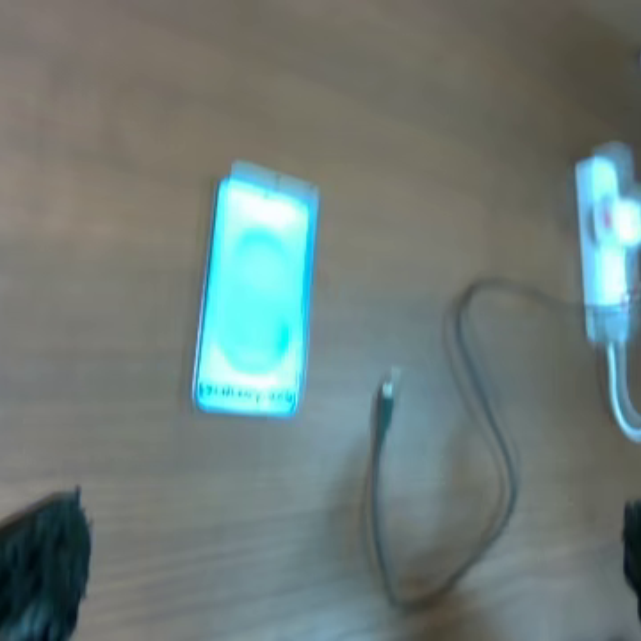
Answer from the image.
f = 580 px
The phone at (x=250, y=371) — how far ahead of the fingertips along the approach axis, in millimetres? 243 mm
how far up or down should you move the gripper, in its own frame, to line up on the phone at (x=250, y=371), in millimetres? 116 mm down
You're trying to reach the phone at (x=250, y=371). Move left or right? Left
